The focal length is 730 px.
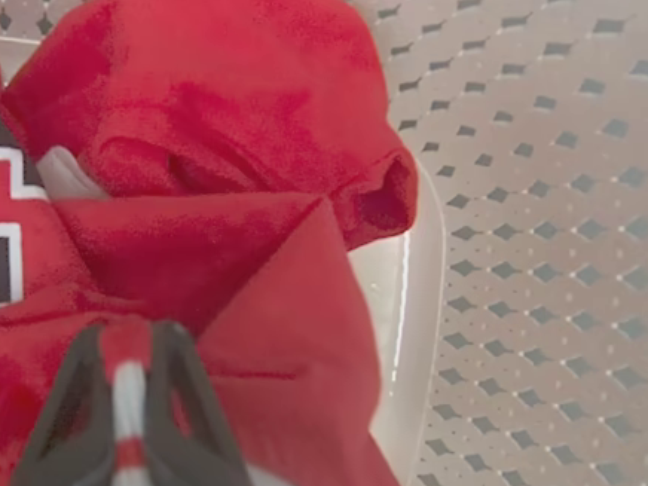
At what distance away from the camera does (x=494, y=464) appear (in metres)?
0.244

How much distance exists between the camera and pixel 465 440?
0.257 metres

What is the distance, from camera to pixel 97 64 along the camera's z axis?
185 mm

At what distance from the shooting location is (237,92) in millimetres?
187

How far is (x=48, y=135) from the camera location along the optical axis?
18.4 cm

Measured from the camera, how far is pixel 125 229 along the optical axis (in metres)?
0.158

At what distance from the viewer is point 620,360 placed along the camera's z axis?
213 mm

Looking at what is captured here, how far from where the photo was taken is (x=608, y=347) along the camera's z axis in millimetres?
217

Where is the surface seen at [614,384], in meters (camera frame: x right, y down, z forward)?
(0.075, 0.038, 0.214)

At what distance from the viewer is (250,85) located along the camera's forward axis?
0.621ft

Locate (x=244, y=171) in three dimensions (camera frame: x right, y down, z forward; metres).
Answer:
(-0.021, -0.018, 0.190)

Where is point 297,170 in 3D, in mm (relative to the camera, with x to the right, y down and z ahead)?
(-7, -19, 198)
